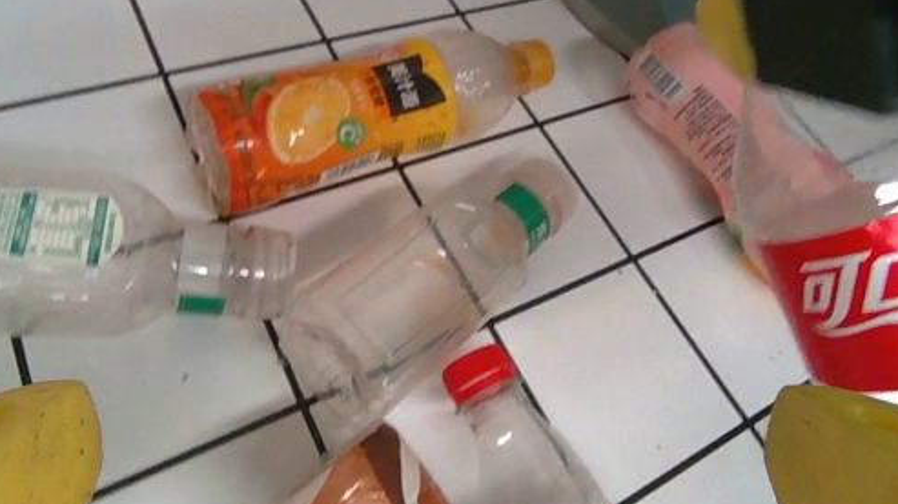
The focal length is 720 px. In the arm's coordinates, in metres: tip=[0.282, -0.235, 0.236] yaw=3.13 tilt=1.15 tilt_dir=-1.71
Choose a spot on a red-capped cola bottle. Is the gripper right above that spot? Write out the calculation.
Red-capped cola bottle: at (545, 479)
Where the gripper would land: below the image
Error right in the image ≈ 0.097 m
Error up in the image ≈ 0.046 m
Image right, in the arm's axes = (cos(yaw), sin(yaw)) = (cos(3.13), sin(3.13)) = (-1.000, 0.012)
Image up, in the arm's axes = (-sin(yaw), cos(yaw)) = (-0.012, -1.000)
Move = error right * image right + error up * image up = 0.097 * (-1.000, 0.012) + 0.046 * (-0.012, -1.000) = (-0.098, -0.045) m
Goal = tip + move = (0.282, -0.235) + (-0.098, -0.045) = (0.184, -0.280) m
Length of the move = sqrt((-0.098)^2 + (-0.045)^2) = 0.108 m
Lined up (within 0.02 m)? 0.108 >= 0.02, so no
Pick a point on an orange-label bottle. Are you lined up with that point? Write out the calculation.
Orange-label bottle: at (336, 106)
Where the gripper would land: below the image
Error right in the image ≈ -0.001 m
Error up in the image ≈ 0.202 m
Image right, in the arm's axes = (cos(yaw), sin(yaw)) = (cos(3.13), sin(3.13)) = (-1.000, 0.012)
Image up, in the arm's axes = (-sin(yaw), cos(yaw)) = (-0.012, -1.000)
Move = error right * image right + error up * image up = -0.001 * (-1.000, 0.012) + 0.202 * (-0.012, -1.000) = (-0.001, -0.202) m
Goal = tip + move = (0.282, -0.235) + (-0.001, -0.202) = (0.281, -0.437) m
Length of the move = sqrt((-0.001)^2 + (-0.202)^2) = 0.202 m
Lined up (within 0.02 m)? 0.202 >= 0.02, so no
